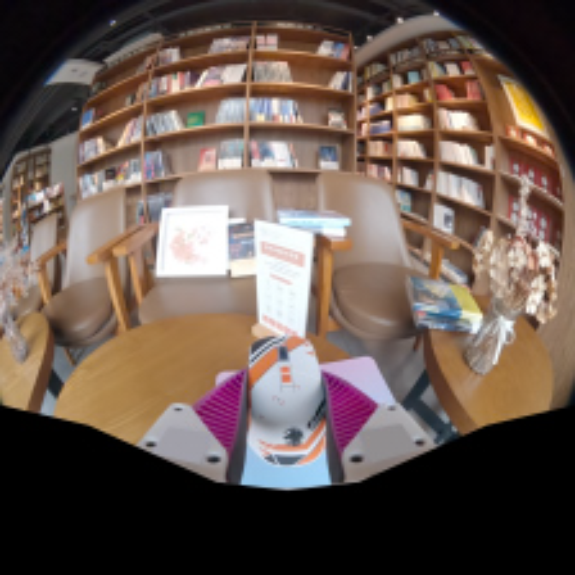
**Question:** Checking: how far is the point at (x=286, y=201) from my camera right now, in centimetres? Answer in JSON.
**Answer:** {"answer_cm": 187.6}

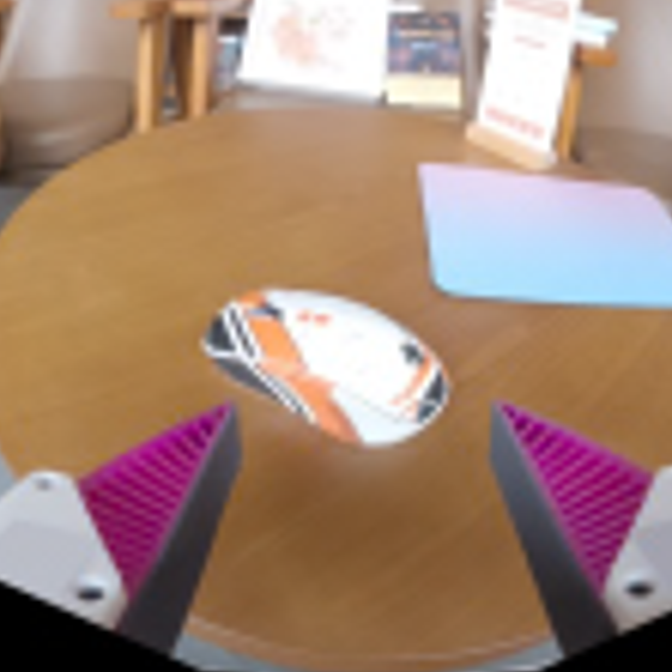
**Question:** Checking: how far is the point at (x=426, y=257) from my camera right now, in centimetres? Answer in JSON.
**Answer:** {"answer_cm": 37.3}

